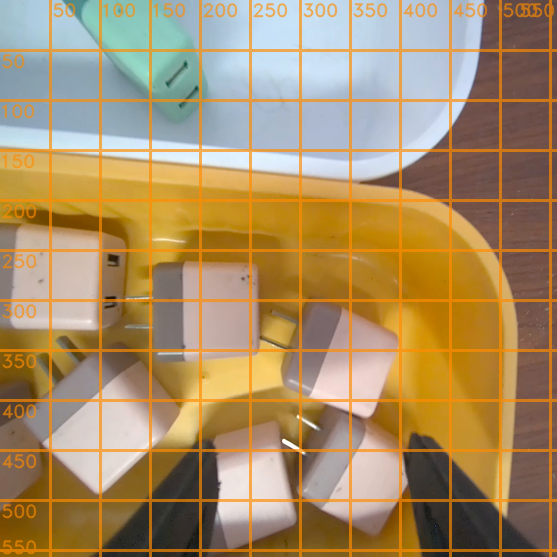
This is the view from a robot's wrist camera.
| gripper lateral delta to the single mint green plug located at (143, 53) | Left 6.6cm |
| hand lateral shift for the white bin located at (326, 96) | Right 1.1cm |
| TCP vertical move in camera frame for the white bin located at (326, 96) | Up |
